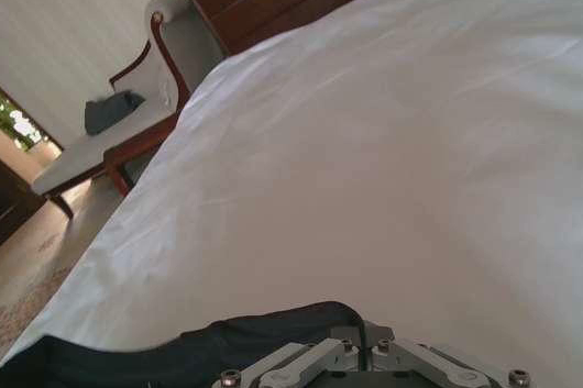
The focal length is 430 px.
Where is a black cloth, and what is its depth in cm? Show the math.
Position in the image: (102, 113)
Edges: (85, 122), (134, 92)
Span in pixels = √((134 − 85)² + (122 − 92)²) = 57 px
Actual span ≈ 43.7 cm
Distance = focal length × actual span / span in pixels = 430 × 43.7 / 57 = 329.7 cm
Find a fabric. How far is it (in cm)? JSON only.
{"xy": [457, 157], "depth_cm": 41.5}
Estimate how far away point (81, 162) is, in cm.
309.9
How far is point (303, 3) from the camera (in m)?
2.524
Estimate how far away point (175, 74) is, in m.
2.597
